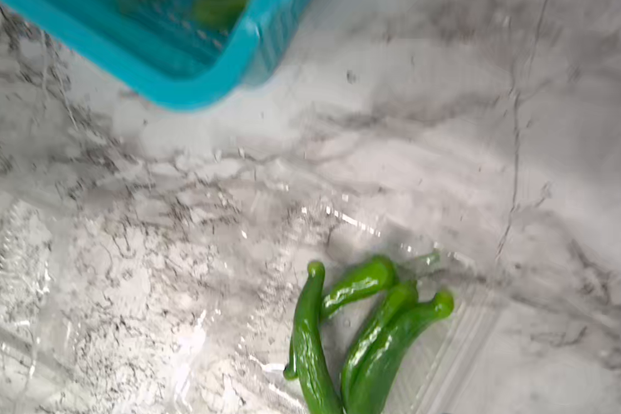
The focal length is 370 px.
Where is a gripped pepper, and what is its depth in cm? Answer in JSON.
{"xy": [371, 276], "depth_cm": 23.4}
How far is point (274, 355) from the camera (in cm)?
26.7
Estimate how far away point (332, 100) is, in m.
0.255
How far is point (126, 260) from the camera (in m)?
0.299
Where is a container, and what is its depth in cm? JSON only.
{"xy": [237, 411], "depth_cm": 27.4}
